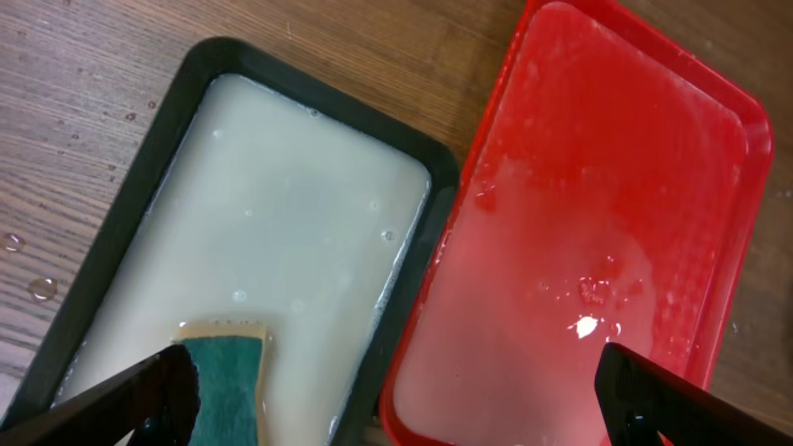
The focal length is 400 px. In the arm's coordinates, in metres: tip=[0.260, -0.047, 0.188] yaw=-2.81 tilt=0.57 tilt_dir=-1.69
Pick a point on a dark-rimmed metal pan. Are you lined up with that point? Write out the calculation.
Dark-rimmed metal pan: pixel (174, 92)
Spot straight below the gripper: (320, 284)
Error right in the image ≈ -0.094 m
Error up in the image ≈ 0.120 m
Image right, in the arm's axes = (cos(yaw), sin(yaw)) = (cos(-2.81), sin(-2.81)) = (-0.946, -0.326)
Image up, in the arm's axes = (-sin(yaw), cos(yaw)) = (0.326, -0.946)
Move = error right × image right + error up × image up = -0.094 × (-0.946, -0.326) + 0.120 × (0.326, -0.946) = (0.128, -0.083) m
Goal = tip + move = (0.260, -0.047) + (0.128, -0.083) = (0.388, -0.130) m
Length of the move = √(0.128² + (-0.083)²) = 0.153 m
Lined up (within 0.02 m)? 0.153 ≥ 0.02, so no
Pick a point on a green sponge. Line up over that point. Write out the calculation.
Green sponge: pixel (229, 364)
Spot straight below the gripper: (320, 284)
Error right in the image ≈ -0.058 m
Error up in the image ≈ -0.050 m
Image right, in the arm's axes = (cos(yaw), sin(yaw)) = (cos(-2.81), sin(-2.81)) = (-0.946, -0.326)
Image up, in the arm's axes = (-sin(yaw), cos(yaw)) = (0.326, -0.946)
Move = error right × image right + error up × image up = -0.058 × (-0.946, -0.326) + (-0.050) × (0.326, -0.946) = (0.039, 0.066) m
Goal = tip + move = (0.260, -0.047) + (0.039, 0.066) = (0.299, 0.019) m
Length of the move = √(0.039² + 0.066²) = 0.077 m
Lined up before the move (within 0.02 m)? 0.077 ≥ 0.02, so no
